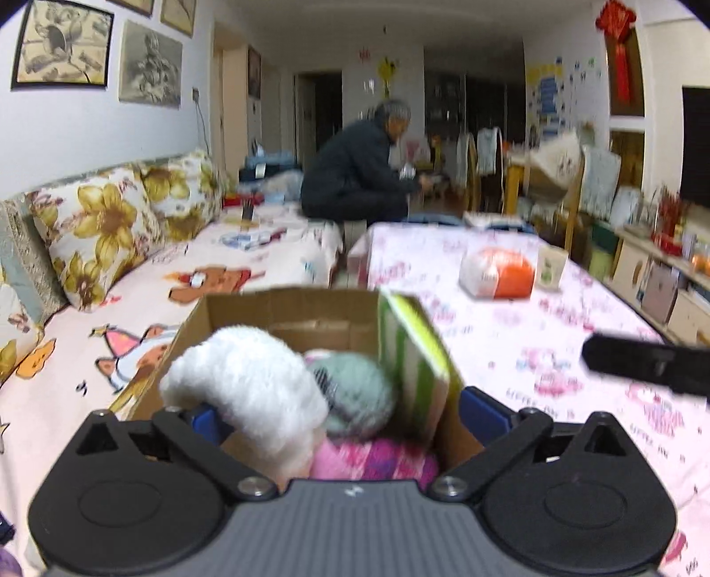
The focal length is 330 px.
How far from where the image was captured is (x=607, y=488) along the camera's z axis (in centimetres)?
4.6

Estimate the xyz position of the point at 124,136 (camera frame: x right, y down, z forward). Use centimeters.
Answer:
(-86.9, -66.5, 90.7)

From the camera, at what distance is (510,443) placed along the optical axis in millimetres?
73

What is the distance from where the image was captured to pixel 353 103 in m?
3.062

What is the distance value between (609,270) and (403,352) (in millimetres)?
1707

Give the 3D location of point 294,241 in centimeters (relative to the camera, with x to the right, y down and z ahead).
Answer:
(-18.0, -21.5, 99.4)

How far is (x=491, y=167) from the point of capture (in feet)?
5.545

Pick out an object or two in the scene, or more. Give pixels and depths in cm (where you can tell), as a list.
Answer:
- cardboard box (284,306): 26.6 cm
- white fluffy toy (253,391)
- grey-green pompom ball (355,391): 18.7 cm

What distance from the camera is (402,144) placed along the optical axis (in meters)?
3.243

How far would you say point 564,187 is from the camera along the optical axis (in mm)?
1414

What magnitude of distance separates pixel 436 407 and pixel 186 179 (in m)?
1.182

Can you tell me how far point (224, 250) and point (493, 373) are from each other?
2.861 feet

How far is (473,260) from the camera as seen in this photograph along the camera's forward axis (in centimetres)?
48.2

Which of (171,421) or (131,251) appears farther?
(131,251)

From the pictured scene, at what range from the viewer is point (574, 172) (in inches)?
52.18

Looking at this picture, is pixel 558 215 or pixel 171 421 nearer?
pixel 171 421

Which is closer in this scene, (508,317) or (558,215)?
(508,317)

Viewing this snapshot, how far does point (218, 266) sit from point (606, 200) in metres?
1.841
